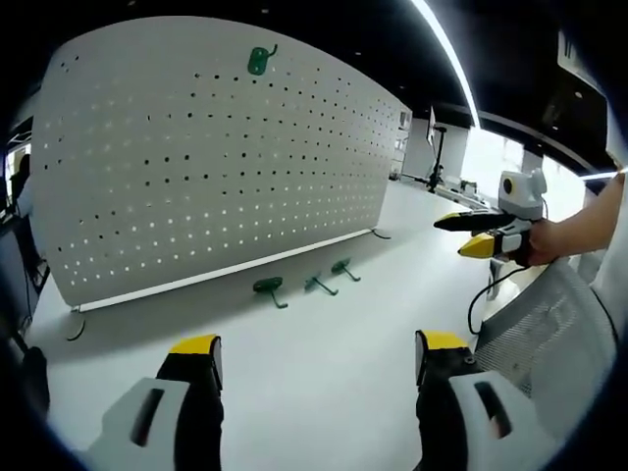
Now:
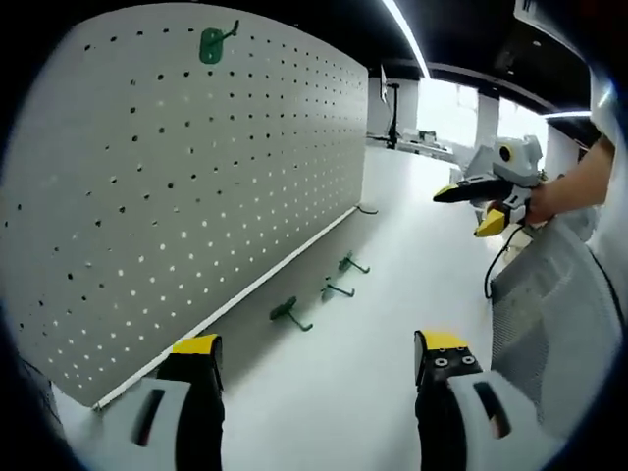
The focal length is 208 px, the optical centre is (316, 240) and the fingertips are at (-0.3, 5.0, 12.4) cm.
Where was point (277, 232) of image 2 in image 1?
[284, 224]
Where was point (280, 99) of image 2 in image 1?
[309, 113]
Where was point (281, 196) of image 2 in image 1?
[296, 195]
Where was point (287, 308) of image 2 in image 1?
[272, 286]
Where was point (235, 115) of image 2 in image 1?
[269, 118]
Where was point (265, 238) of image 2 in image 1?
[272, 226]
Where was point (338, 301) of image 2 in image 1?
[319, 295]
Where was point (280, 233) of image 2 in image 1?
[287, 226]
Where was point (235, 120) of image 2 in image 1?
[269, 122]
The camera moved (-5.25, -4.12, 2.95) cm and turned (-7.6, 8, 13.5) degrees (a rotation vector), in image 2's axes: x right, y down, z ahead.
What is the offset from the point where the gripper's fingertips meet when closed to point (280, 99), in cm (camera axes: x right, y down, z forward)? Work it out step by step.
Match in image 1: (309, 113)
Lens distortion: large, but it has little effect on this depth
Without the rotation = (309, 113) rotated by (7.6, -8, -13.5) degrees = (241, 77)
Disparity in x = 241 - 280 = -39 px
Pixels from centre = 241 - 316 = -75 px
Depth = (focal length * move right - pixels from centre * move ahead) / disparity = (208 * (-5.25) - (-75) * 2.95) / (-39) = (-1092 - (-221.25)) / (-39) = -870.75 / (-39) = 22.3 cm
Right of the camera ≈ -4.8 cm
Down from the camera ≈ -18.3 cm
From the fingertips = (right, down, depth) - fingertips = (-4.8, -18.3, 22.3) - (-0.3, 5.0, 12.4) = (-4.5, -23.3, 9.9) cm
Would closing now pinch that exact spot? no
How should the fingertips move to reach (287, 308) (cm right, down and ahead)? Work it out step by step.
Match in image 1: (272, 286)
Lens distortion: small
Without the rotation = (272, 286) rotated by (7.6, -8, -13.5) degrees = (251, 272)
Disparity in x = 251 - 287 = -36 px
Pixels from centre = 251 - 316 = -65 px
Depth = (focal length * move right - pixels from centre * move ahead) / disparity = (208 * (-5.25) - (-65) * 2.95) / (-36) = (-1092 - (-191.75)) / (-36) = -900.25 / (-36) = 25.0 cm
Right of the camera ≈ -3.6 cm
Down from the camera ≈ 8.5 cm
From the fingertips = (right, down, depth) - fingertips = (-3.6, 8.5, 25.0) - (-0.3, 5.0, 12.4) = (-3.3, 3.5, 12.6) cm
Would closing now pinch that exact spot? no
